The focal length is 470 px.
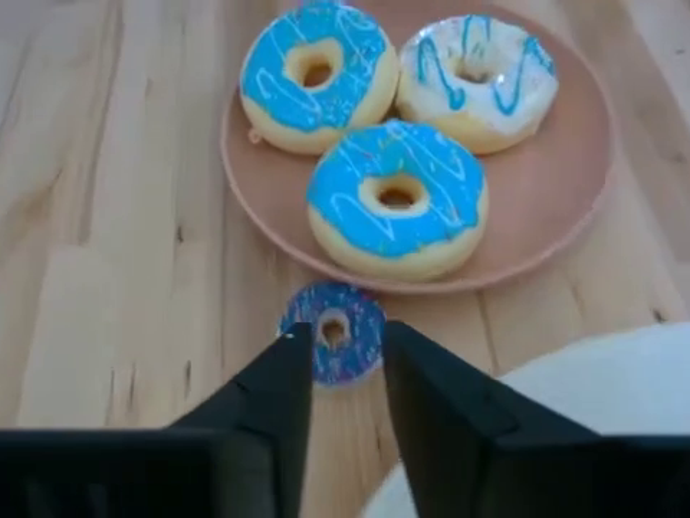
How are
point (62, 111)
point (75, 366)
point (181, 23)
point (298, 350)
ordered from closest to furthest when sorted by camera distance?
point (298, 350) < point (75, 366) < point (62, 111) < point (181, 23)

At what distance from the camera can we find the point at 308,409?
9.1 centimetres

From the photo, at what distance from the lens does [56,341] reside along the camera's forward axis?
0.216 metres

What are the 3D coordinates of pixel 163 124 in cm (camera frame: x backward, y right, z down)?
(-27.6, -11.1, -8.2)

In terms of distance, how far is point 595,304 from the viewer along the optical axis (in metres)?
0.218

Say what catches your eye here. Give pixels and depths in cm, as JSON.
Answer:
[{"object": "round pink plate", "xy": [565, 187], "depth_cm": 24.4}, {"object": "tiny purple-blue donut", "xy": [341, 324], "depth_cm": 20.2}]

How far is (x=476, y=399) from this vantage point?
69mm

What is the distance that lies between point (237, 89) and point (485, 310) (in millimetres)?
175

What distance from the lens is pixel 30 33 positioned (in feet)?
1.047

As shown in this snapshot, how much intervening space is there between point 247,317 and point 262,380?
150 millimetres

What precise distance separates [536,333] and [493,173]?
8.3 centimetres

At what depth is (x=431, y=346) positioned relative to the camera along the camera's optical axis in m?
0.092

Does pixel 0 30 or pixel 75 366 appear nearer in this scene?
pixel 75 366

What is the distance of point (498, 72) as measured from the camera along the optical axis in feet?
0.803

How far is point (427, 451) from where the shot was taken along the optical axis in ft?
0.258

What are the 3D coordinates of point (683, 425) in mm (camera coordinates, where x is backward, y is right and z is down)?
(-193, 133, 66)

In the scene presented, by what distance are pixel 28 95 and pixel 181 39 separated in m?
0.108

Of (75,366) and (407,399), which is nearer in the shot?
(407,399)
